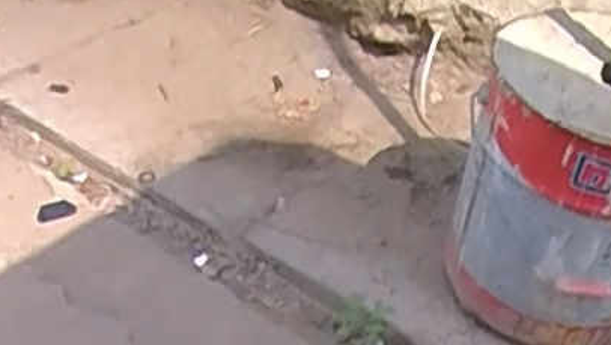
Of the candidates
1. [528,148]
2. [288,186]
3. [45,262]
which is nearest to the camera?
[528,148]

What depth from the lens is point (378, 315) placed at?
43.75 inches

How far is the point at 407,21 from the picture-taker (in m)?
1.62

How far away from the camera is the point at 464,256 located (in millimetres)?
1144

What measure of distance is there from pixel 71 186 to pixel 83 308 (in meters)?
0.27

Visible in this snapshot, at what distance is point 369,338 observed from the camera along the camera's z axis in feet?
3.71

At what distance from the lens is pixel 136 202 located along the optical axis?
1374 millimetres

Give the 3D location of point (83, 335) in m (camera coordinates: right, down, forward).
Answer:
(-0.283, 0.207, 1.138)

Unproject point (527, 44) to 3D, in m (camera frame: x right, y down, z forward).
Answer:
(0.260, -0.150, 1.021)

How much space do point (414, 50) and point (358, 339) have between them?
0.68 meters

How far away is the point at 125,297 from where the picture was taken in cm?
123.4

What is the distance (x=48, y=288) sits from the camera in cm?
119.7

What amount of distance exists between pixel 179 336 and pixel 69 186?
371 mm

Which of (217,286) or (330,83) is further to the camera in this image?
(330,83)

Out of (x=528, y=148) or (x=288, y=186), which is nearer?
(x=528, y=148)

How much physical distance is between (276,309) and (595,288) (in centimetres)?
44.3

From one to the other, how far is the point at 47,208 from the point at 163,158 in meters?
0.20

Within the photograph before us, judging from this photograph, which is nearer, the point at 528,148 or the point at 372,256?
the point at 528,148

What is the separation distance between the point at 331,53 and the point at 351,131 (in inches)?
10.14

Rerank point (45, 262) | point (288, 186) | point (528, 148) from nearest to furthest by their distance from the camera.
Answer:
1. point (528, 148)
2. point (45, 262)
3. point (288, 186)

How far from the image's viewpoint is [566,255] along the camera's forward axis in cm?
100.5

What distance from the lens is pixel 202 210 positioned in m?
1.34

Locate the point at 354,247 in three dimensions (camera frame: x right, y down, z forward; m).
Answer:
(0.070, 0.108, 1.265)
